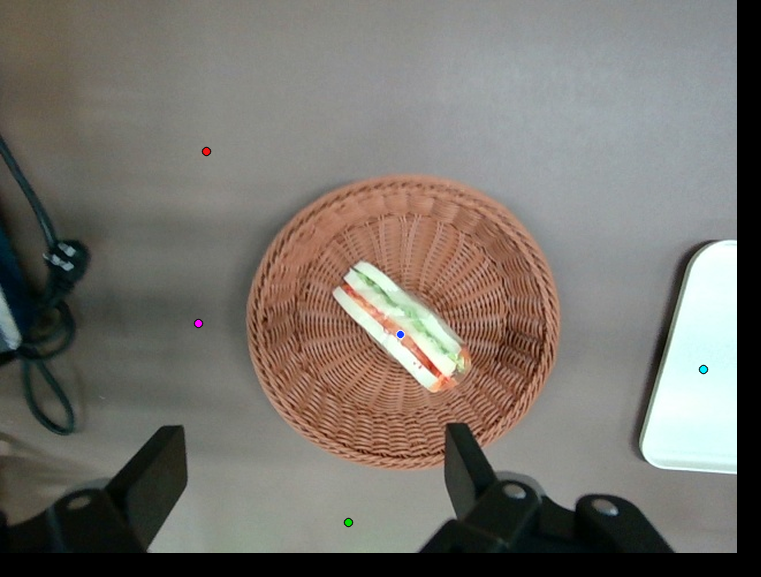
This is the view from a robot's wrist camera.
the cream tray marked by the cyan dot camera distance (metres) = 0.483
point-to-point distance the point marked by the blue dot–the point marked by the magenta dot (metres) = 0.234
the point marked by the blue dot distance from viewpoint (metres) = 0.379
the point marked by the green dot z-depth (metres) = 0.549
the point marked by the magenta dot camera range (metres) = 0.481
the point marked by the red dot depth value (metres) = 0.433
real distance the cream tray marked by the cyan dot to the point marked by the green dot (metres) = 0.444
